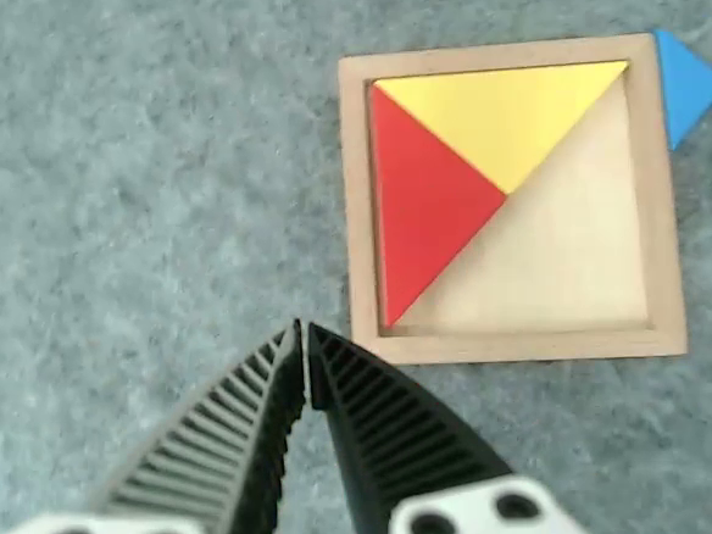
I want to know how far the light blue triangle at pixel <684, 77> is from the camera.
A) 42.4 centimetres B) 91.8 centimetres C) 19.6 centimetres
C

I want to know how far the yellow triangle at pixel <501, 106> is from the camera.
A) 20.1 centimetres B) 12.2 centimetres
A

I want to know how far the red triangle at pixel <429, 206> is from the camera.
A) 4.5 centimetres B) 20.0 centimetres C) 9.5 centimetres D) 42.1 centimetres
B

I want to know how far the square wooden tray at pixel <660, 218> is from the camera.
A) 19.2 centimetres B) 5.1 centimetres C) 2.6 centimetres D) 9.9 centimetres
A

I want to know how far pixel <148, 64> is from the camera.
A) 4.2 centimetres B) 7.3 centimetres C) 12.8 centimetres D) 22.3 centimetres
D

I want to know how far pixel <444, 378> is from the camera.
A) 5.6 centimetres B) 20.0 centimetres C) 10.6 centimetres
B

